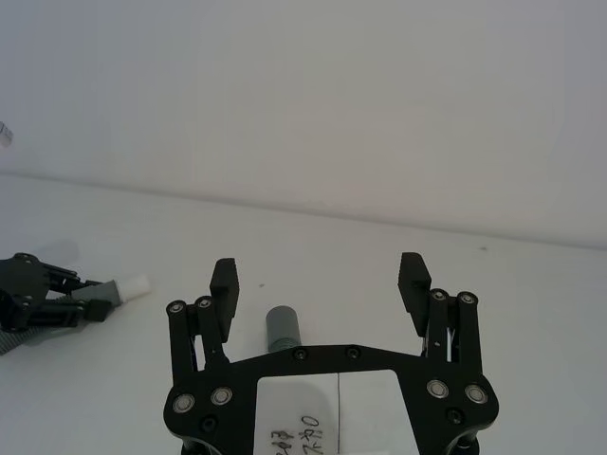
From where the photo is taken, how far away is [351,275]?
0.395 metres

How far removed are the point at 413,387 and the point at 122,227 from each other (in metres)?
0.427

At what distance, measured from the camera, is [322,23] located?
37.7cm

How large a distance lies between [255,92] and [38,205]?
322mm

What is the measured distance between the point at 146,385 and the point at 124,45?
37.3cm

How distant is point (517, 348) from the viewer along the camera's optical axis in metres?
0.325

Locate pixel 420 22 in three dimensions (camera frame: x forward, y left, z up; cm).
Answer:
(36.1, -11.2, 20.1)

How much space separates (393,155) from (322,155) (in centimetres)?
8.4

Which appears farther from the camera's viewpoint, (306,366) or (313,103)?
(313,103)

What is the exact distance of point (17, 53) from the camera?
45.3 centimetres

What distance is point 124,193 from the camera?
0.517 m

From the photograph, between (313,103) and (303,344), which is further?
(313,103)

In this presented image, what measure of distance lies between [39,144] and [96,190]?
103 mm

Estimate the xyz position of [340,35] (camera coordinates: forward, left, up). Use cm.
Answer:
(38.1, -3.6, 19.7)

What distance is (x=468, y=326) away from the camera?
138 mm

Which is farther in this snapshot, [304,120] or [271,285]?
[304,120]

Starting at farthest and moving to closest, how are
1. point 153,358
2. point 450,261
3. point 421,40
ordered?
point 450,261 > point 421,40 > point 153,358

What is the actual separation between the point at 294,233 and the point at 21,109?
15.95 inches

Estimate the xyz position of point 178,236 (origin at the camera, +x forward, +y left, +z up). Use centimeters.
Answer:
(43.9, 14.9, -1.1)

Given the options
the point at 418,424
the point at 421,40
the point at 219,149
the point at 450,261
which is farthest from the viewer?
the point at 219,149

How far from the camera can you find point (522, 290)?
388mm

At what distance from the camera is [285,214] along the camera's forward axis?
0.489m

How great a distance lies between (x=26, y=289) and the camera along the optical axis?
0.286 metres
